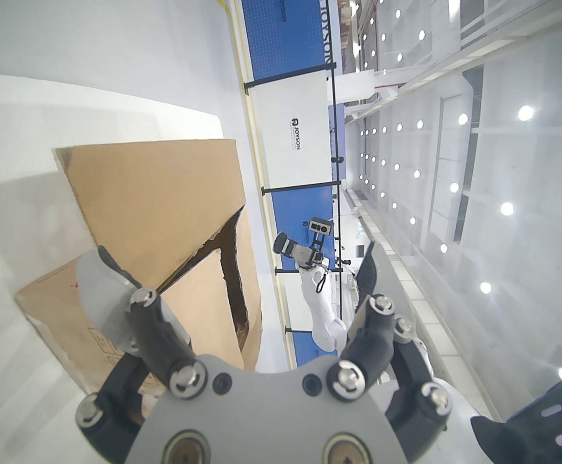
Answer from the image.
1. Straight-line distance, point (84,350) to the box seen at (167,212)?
0.5 ft
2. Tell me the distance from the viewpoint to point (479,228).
13.2 ft
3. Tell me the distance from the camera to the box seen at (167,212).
0.6 ft
